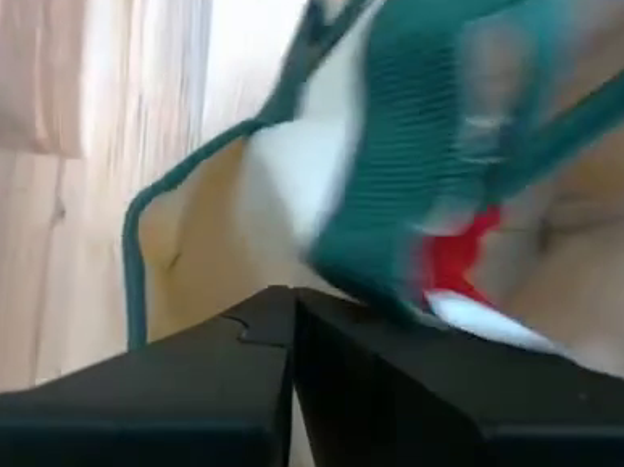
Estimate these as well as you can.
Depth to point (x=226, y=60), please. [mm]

About 226 millimeters.

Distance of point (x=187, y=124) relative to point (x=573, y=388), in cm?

Looks like 19.3 centimeters.

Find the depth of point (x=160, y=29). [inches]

That's 8.6 inches.

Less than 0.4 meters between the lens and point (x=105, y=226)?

yes

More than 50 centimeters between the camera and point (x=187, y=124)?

no

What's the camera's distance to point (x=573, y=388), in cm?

Maybe 5.2 centimeters.

